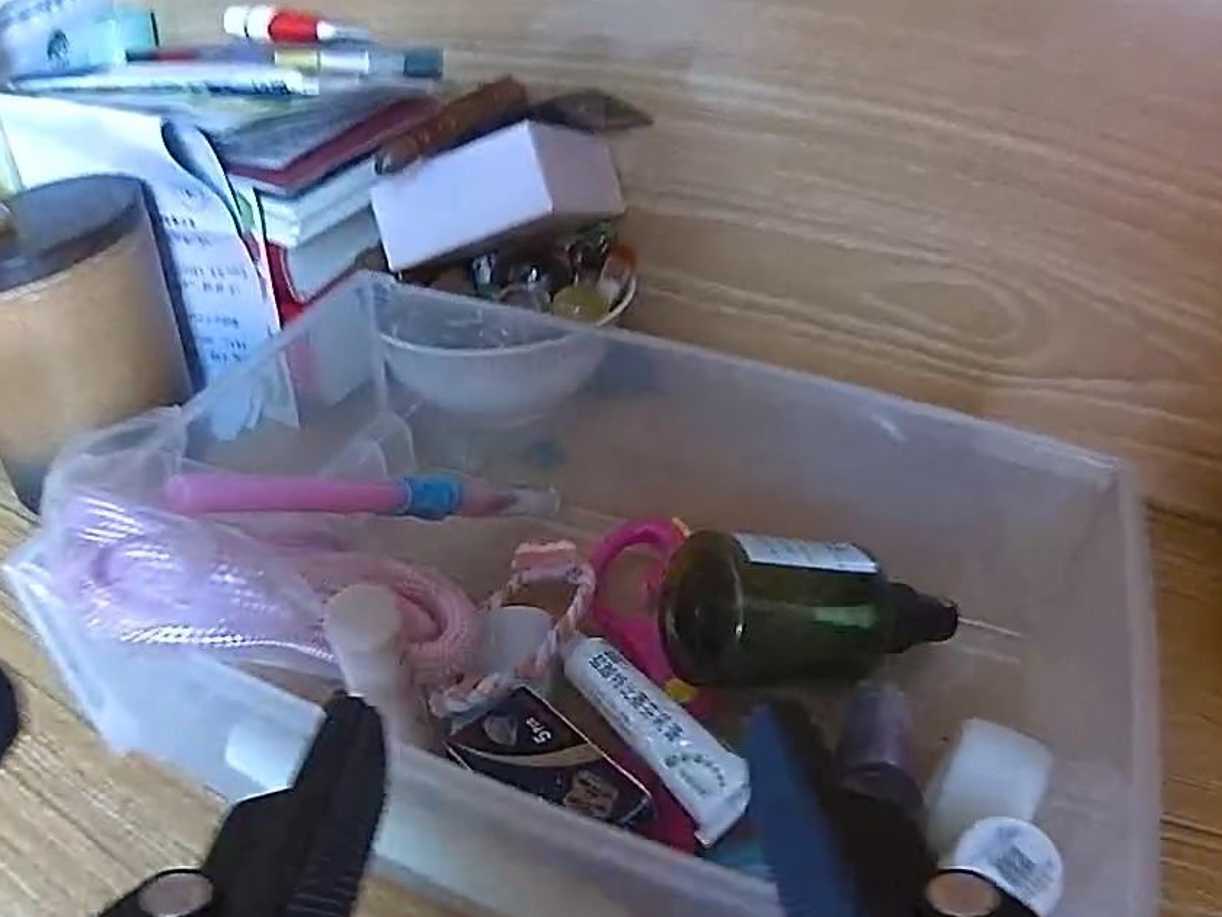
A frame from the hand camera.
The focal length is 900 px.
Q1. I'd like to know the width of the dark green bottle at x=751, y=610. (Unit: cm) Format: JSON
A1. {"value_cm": 3.6}

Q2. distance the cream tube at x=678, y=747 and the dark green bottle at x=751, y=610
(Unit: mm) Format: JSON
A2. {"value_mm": 38}

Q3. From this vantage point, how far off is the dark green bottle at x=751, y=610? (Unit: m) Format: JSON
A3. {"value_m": 0.212}

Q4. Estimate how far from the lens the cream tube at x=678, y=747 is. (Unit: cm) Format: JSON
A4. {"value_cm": 21.3}

